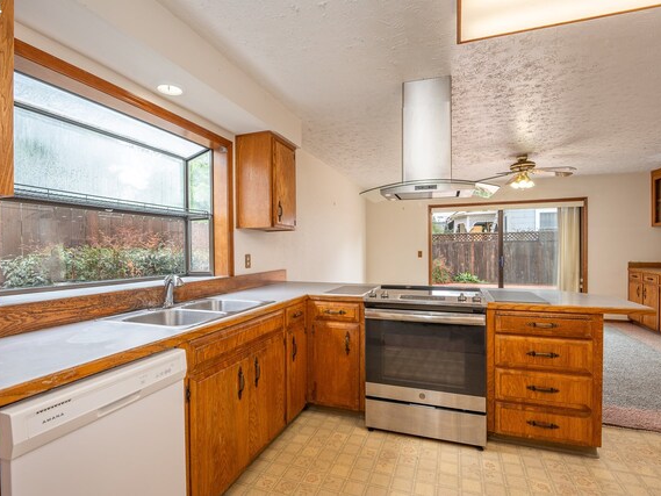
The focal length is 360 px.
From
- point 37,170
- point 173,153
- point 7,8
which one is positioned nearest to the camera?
point 7,8

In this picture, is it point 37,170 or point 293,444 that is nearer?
point 37,170

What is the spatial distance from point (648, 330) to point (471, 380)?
436 centimetres

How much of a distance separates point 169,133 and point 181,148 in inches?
8.9

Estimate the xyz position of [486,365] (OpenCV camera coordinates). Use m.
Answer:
(0.91, 0.69, 2.10)

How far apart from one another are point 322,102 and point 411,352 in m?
1.87

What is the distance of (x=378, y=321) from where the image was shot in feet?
7.42

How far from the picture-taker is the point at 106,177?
6.53 feet

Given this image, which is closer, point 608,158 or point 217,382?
point 217,382

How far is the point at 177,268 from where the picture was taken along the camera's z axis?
2.48 meters

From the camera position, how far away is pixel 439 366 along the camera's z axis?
2142 millimetres

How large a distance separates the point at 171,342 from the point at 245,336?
19.5 inches

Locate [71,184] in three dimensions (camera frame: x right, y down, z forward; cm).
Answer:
(-133, -33, 179)

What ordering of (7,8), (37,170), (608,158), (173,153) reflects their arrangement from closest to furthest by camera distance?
(7,8) → (37,170) → (173,153) → (608,158)

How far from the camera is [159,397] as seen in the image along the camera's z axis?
1204mm

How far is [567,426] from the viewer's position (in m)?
2.03

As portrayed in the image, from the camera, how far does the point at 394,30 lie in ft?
5.87

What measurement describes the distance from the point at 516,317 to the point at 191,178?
7.80 ft

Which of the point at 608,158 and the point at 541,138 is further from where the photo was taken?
the point at 608,158

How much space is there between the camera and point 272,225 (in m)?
2.67

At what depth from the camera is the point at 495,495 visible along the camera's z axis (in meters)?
1.72

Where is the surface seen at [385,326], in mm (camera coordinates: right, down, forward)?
(342, 498, 2247)

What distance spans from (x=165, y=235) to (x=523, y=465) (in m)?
2.55
